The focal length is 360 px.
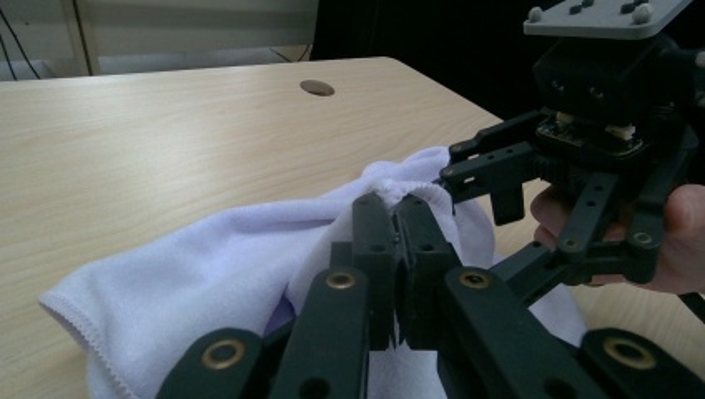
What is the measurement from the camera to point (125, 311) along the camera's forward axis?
175 mm

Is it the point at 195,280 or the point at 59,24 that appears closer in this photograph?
the point at 195,280

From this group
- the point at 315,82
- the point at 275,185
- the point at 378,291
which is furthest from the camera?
the point at 315,82

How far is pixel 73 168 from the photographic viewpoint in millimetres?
281

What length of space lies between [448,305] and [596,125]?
14.5 centimetres

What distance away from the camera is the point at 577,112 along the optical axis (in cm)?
16.5

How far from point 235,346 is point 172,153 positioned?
1.011 feet

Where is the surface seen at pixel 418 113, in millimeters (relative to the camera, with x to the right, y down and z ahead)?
(95, -125, 524)

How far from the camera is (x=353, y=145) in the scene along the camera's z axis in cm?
41.0

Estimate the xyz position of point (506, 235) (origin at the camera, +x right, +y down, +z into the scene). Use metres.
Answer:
(0.152, 0.035, 0.357)

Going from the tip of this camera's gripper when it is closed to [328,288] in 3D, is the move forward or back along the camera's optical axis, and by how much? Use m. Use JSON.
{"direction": "back", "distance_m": 0.045}

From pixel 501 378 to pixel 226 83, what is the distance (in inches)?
18.52

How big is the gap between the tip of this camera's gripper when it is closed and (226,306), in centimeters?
10.9

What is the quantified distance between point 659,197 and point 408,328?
126 millimetres

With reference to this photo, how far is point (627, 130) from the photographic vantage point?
0.501 ft

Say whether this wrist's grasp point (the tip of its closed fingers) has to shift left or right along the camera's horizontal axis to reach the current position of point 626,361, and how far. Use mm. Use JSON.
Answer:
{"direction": "right", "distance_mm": 30}

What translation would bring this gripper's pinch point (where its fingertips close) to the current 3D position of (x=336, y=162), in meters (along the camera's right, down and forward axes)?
(-0.026, -0.047, 0.264)

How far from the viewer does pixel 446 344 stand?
7.4 centimetres

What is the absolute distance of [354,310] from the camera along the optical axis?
6.2 centimetres

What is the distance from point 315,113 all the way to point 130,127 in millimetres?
198

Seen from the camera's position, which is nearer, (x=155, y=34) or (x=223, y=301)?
(x=223, y=301)

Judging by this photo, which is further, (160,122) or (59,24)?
(59,24)

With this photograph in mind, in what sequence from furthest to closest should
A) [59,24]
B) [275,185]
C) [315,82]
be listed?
1. [59,24]
2. [315,82]
3. [275,185]

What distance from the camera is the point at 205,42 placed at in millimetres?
1507

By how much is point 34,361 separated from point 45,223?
0.328ft

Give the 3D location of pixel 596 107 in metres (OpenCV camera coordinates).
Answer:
(0.106, -0.040, 0.156)

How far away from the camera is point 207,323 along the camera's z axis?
0.174 meters
